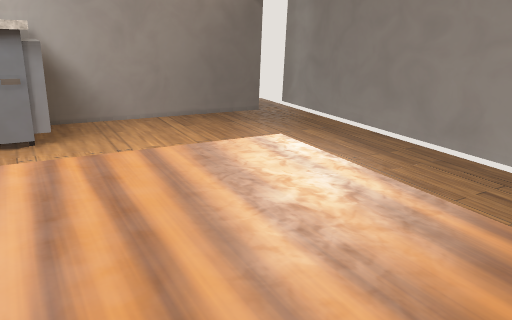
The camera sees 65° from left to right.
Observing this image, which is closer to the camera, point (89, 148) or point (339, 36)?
point (89, 148)

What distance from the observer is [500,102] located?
10.072 feet

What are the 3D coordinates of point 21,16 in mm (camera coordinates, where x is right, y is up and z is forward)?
(-1985, 1215, 3381)

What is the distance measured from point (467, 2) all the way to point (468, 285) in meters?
3.505

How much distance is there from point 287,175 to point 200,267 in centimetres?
25.7

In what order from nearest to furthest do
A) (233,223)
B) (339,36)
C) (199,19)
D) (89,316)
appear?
(89,316) < (233,223) < (199,19) < (339,36)

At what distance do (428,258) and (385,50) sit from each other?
3.913 meters

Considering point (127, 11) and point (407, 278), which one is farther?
point (127, 11)

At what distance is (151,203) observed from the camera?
0.464 metres

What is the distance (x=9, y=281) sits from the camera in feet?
1.034

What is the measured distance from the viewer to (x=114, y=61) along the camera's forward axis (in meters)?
3.866

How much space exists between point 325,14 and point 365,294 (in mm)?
4690

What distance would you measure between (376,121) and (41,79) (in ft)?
10.134

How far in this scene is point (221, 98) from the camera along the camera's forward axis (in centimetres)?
457.5

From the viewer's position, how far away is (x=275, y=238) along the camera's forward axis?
39.7cm

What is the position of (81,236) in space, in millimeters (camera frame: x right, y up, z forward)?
(-169, -74, 386)

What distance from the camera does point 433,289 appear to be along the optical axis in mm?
327

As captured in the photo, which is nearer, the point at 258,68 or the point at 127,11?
the point at 127,11

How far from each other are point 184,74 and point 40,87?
1.578 meters

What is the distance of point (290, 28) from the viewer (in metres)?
5.188

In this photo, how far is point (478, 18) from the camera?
3131 millimetres

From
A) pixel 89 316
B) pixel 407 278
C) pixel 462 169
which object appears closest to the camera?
pixel 89 316

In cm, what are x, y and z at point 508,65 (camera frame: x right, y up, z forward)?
(188.8, 70.7, 298.7)
